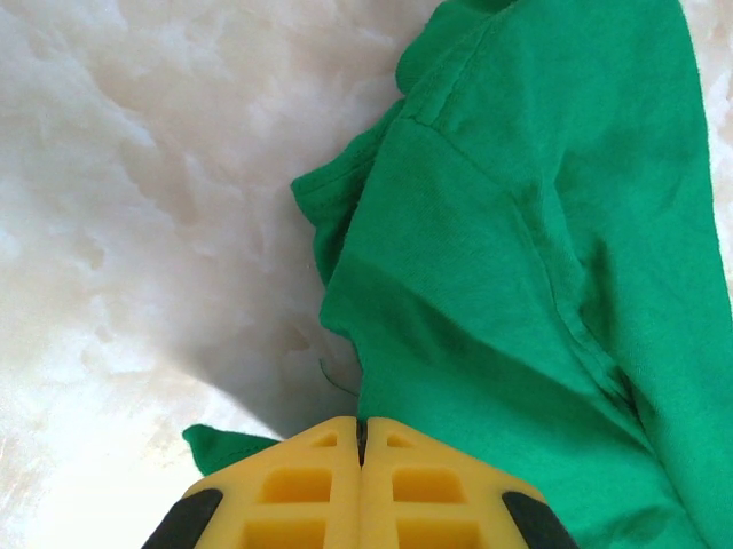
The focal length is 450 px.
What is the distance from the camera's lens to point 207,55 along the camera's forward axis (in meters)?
0.14

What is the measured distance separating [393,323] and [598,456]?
0.342 ft

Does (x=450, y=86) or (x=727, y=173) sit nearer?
(x=450, y=86)

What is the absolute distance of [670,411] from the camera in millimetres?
180

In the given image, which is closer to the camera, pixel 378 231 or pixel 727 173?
pixel 378 231

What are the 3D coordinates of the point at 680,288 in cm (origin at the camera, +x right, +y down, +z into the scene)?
(13.6, 0.4, 18.8)

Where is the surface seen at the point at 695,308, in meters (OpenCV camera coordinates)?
(0.144, 0.013, 0.191)

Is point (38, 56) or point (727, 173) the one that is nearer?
point (38, 56)

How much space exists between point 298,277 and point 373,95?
0.226 ft

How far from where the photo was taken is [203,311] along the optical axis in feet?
0.47

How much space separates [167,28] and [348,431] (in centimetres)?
12.8

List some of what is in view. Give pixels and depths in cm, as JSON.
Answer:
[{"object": "green t-shirt", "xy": [538, 229], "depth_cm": 16.3}]

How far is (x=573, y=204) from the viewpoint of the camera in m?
0.17

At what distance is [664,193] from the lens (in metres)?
0.18

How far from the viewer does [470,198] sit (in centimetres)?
14.9

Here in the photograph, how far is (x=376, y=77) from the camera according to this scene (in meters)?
0.16

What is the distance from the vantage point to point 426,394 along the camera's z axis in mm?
145
